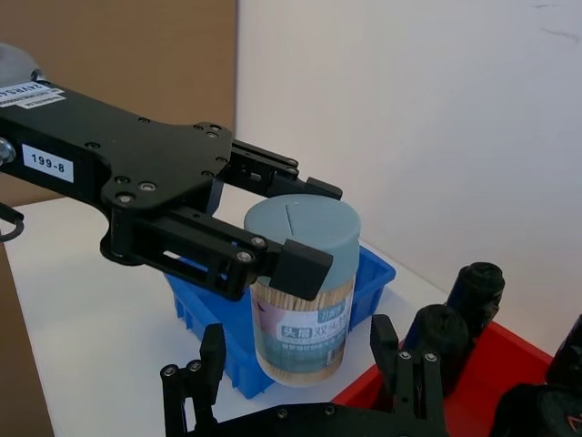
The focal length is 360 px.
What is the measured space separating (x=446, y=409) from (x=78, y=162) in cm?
41.0

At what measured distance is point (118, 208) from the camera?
0.417 feet

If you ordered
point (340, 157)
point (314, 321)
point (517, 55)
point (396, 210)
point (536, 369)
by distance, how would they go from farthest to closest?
point (340, 157)
point (396, 210)
point (517, 55)
point (536, 369)
point (314, 321)

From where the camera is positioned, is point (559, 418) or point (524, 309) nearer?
point (559, 418)

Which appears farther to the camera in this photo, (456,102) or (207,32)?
(207,32)

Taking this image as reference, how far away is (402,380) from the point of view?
114mm

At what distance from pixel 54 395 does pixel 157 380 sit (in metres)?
0.098

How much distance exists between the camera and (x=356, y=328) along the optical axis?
18.08 inches

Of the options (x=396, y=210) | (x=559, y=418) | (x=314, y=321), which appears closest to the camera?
(x=314, y=321)

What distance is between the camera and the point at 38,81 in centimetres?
16.8

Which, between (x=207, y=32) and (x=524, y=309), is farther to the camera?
(x=207, y=32)

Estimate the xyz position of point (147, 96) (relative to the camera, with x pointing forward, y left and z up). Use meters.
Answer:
(0.697, 0.278, 0.240)

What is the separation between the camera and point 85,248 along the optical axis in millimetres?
544

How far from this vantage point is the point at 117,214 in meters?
0.128

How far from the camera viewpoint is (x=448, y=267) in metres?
0.527

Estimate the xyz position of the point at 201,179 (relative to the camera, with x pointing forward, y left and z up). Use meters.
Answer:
(0.152, 0.037, 0.017)

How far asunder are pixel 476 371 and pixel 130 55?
2.403 feet

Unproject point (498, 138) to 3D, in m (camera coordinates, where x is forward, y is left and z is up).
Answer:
(0.428, -0.252, 0.096)

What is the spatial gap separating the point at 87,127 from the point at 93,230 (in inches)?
19.37

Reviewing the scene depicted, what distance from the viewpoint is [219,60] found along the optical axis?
0.754 metres

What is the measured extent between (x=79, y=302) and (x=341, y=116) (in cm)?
47.7

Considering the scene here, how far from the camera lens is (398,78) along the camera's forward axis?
1.660ft

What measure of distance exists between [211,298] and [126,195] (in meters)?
0.369
